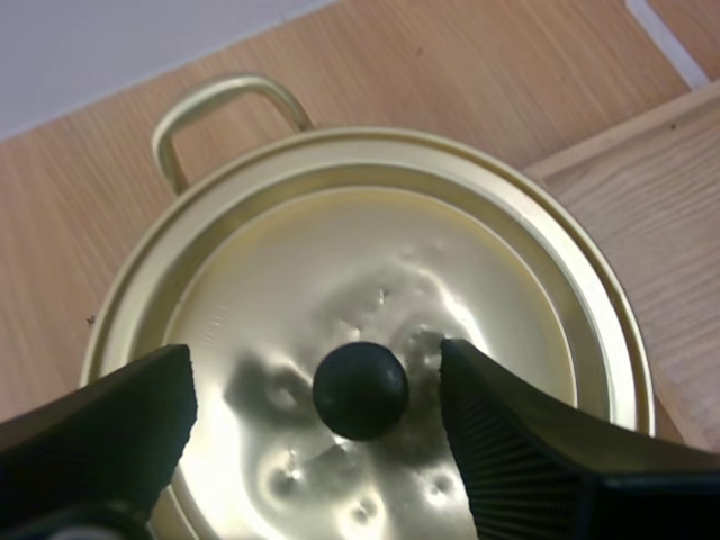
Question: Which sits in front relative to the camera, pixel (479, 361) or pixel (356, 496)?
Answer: pixel (479, 361)

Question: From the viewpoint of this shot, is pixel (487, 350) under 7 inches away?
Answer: Yes.

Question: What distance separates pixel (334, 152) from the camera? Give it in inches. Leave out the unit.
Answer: 5.9

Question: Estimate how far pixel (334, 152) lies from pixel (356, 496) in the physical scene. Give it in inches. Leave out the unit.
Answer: 4.3

